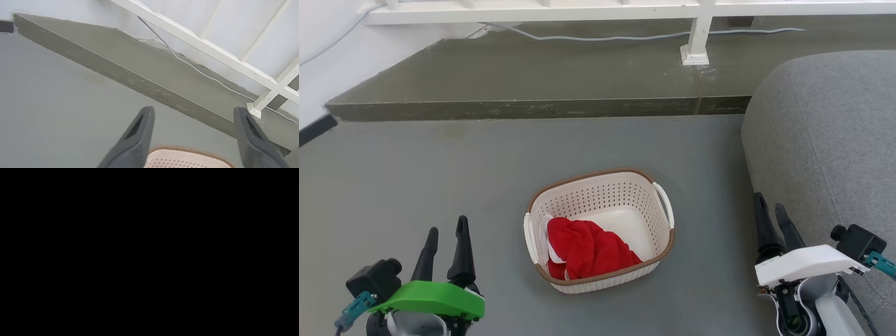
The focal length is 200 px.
distance from camera to the spot at column 197, row 60: 107.9 centimetres.
distance camera to the spot at column 55, row 157: 53.7 centimetres.
the spot at column 62, row 50 distance from lens: 81.9 centimetres.
the spot at column 189, row 123/the spot at column 129, row 162 closer to camera: The spot at column 129, row 162.
farther from viewpoint the spot at column 246, row 41 vs the spot at column 253, row 88: The spot at column 253, row 88.
